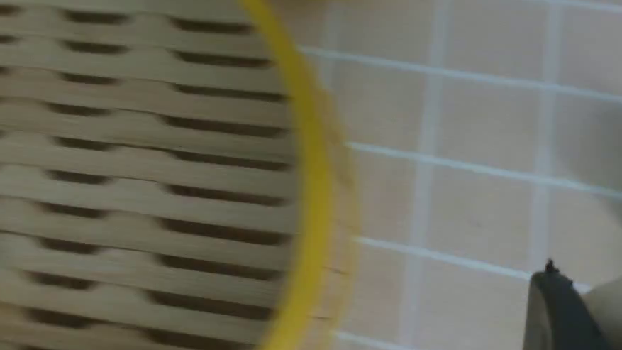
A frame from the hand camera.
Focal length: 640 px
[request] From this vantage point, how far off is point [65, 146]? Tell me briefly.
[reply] 11.0 inches, roughly.
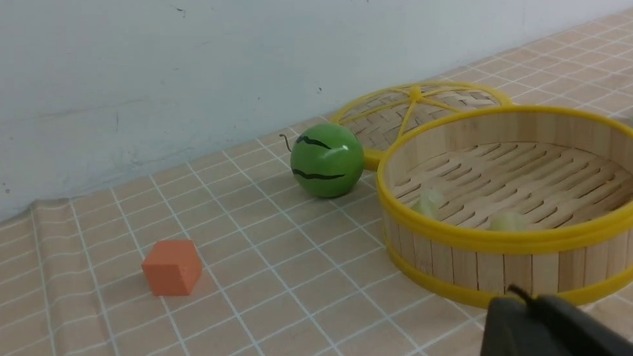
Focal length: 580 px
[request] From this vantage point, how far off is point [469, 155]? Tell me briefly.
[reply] 22.8 inches, roughly.
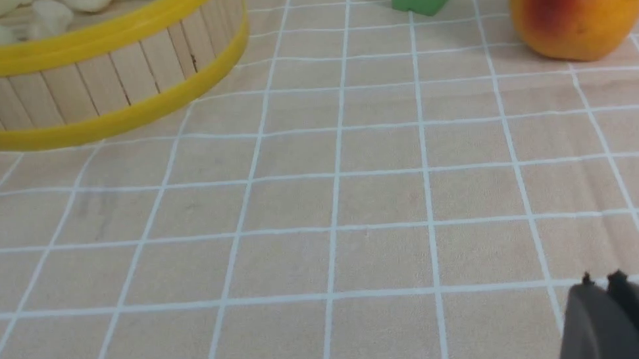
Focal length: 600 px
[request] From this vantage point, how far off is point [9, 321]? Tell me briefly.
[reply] 11.5 inches, roughly.
